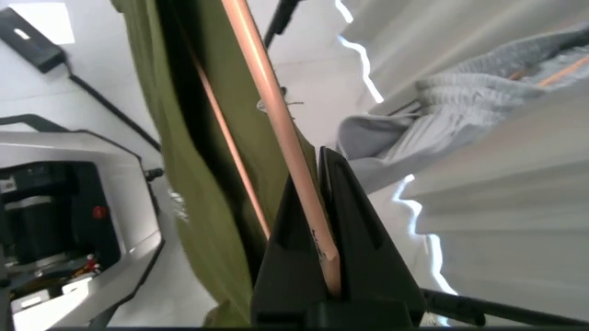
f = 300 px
Weighing point (436, 238) against point (134, 104) for camera distance, the nearer is point (134, 104).
Weighing point (28, 84) against point (500, 292) for camera distance, the nearer is point (28, 84).
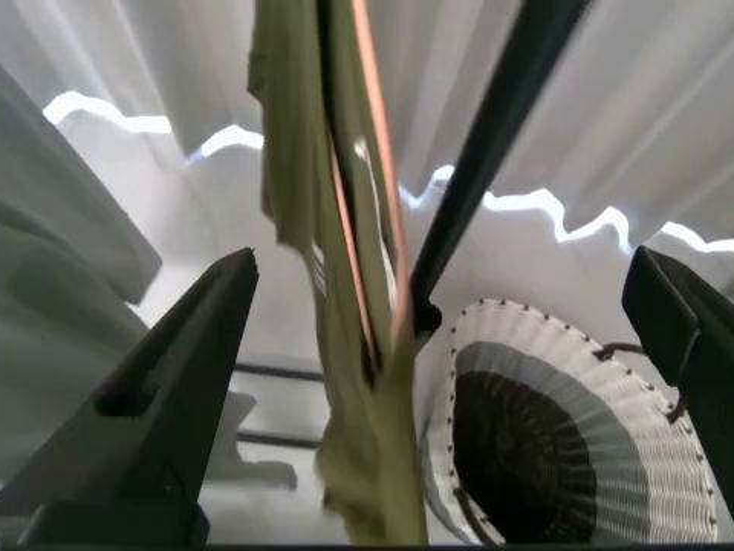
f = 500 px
Weighing point (188, 121) against point (730, 92) for camera distance, the nearer is point (730, 92).
Weighing point (543, 270) against point (707, 115) for camera distance, the nearer is point (707, 115).
